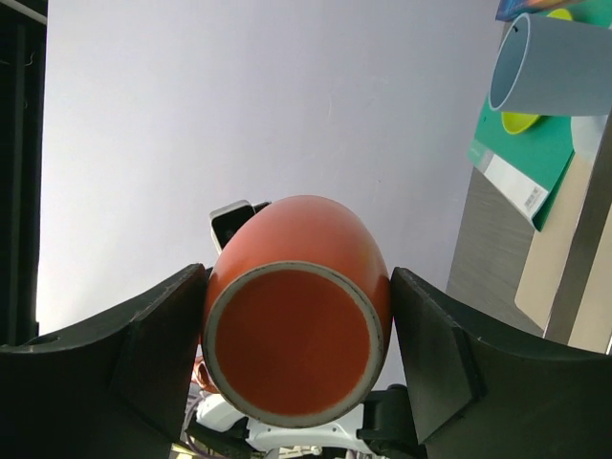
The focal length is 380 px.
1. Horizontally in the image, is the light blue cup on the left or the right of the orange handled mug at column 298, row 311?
right
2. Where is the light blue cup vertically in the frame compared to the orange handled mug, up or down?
up
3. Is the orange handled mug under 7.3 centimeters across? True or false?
true
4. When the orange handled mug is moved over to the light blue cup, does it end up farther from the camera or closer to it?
farther
